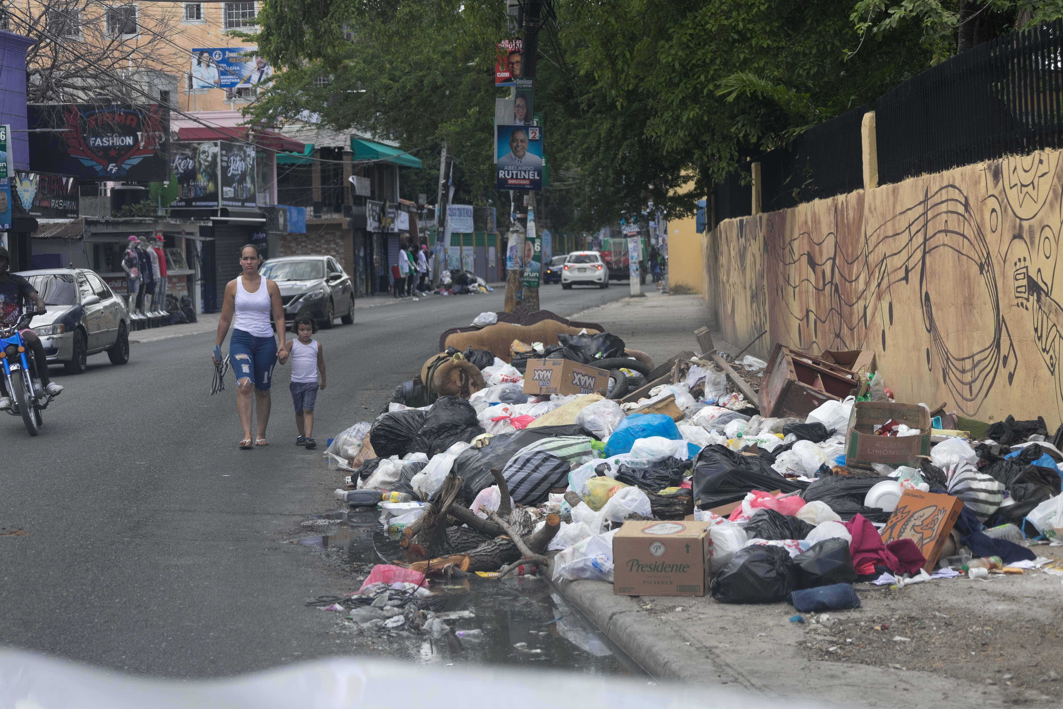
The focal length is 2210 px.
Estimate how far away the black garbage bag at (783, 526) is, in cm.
1142.2
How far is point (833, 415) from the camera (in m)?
16.781
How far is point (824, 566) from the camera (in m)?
10.195
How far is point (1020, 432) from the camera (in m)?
14.078
